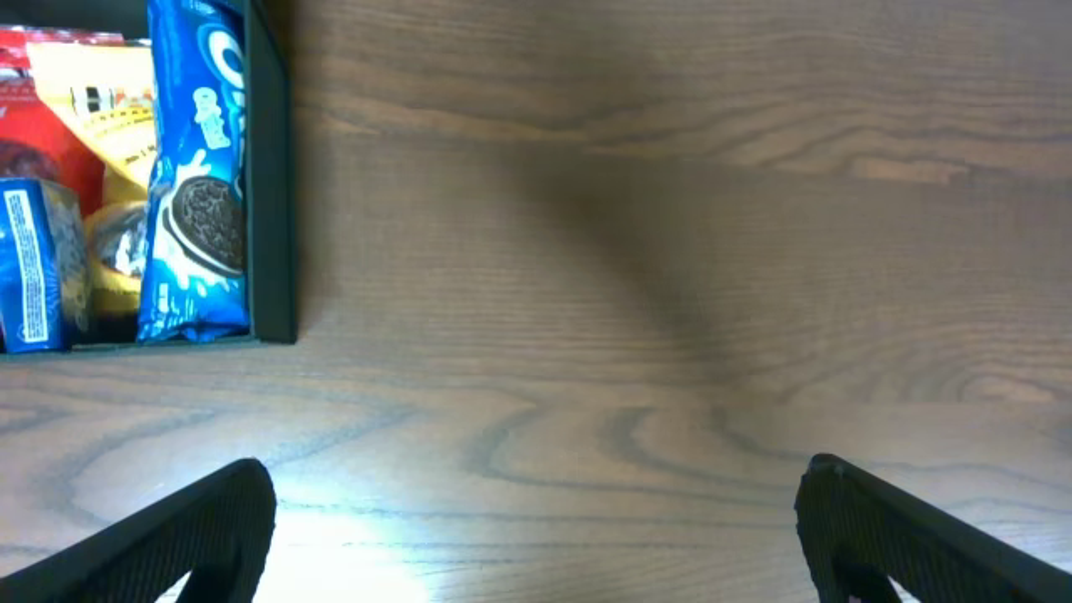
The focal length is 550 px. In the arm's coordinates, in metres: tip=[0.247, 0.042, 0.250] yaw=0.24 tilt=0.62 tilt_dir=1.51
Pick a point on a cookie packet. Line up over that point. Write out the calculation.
Cookie packet: pixel (195, 309)
Spot straight below the gripper: (448, 417)
Error right in the image ~ -0.118 m
Error up in the image ~ 0.052 m
Image right, in the arm's axes = (cos(yaw), sin(yaw)) = (cos(0.24), sin(0.24)) = (0.971, 0.238)
Image up, in the arm's axes = (-sin(yaw), cos(yaw)) = (-0.238, 0.971)
Move = error right * image right + error up * image up = -0.118 * (0.971, 0.238) + 0.052 * (-0.238, 0.971) = (-0.127, 0.022) m
New position = tip + move = (0.247, 0.042) + (-0.127, 0.022) = (0.120, 0.064) m
Length of the move = sqrt((-0.127)**2 + 0.022**2) = 0.129 m
Lined up before the move (within 0.02 m)? 0.129 >= 0.02, so no
